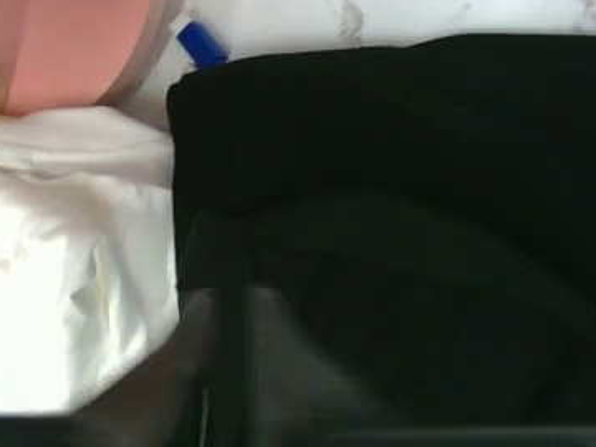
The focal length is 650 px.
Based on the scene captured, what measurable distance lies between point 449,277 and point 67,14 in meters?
0.229

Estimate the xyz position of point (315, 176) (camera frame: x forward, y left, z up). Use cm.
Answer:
(28.8, -0.7, 2.1)

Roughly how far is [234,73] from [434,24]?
0.302 ft

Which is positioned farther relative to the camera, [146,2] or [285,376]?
[146,2]

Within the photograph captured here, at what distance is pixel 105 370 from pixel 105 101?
136 millimetres

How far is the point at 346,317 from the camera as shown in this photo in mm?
324

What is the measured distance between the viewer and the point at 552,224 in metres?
0.285

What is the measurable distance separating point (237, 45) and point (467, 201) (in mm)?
135

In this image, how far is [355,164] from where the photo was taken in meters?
0.292

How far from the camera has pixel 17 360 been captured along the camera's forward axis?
0.983 feet

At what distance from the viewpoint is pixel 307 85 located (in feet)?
0.977

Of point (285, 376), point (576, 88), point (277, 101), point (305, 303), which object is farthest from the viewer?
point (305, 303)

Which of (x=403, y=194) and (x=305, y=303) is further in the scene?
(x=305, y=303)

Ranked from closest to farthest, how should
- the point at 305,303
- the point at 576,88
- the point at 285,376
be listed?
the point at 285,376 → the point at 576,88 → the point at 305,303

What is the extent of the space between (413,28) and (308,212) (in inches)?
3.73

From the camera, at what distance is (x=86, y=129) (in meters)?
0.307

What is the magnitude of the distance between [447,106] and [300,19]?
82 mm

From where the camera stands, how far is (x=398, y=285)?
0.312 m

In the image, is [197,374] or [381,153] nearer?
[197,374]

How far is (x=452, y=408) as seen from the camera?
1.028ft

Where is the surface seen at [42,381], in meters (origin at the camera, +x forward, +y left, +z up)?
(0.294, 0.120, -0.074)

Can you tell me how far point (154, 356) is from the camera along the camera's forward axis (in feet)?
0.351

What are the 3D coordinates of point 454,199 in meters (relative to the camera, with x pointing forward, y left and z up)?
(0.290, -0.067, 0.010)
